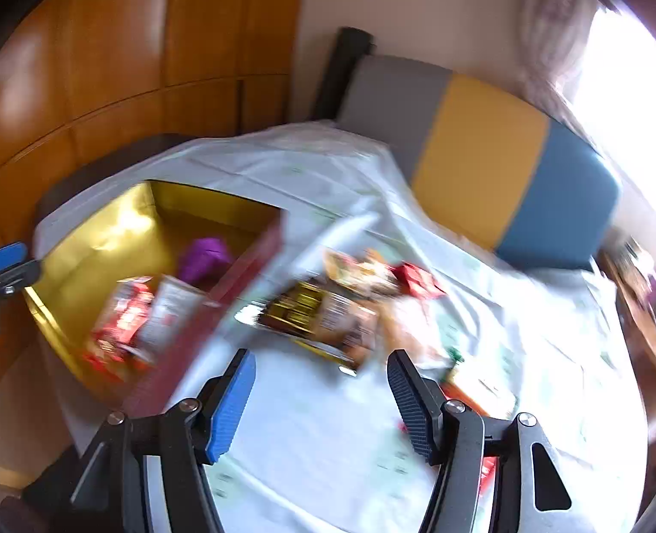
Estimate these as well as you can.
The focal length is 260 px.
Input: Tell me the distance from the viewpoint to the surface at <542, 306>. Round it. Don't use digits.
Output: thirty-five centimetres
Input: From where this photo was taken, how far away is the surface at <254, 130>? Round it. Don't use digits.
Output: one hundred twenty-one centimetres
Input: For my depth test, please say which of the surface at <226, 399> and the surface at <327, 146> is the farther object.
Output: the surface at <327, 146>
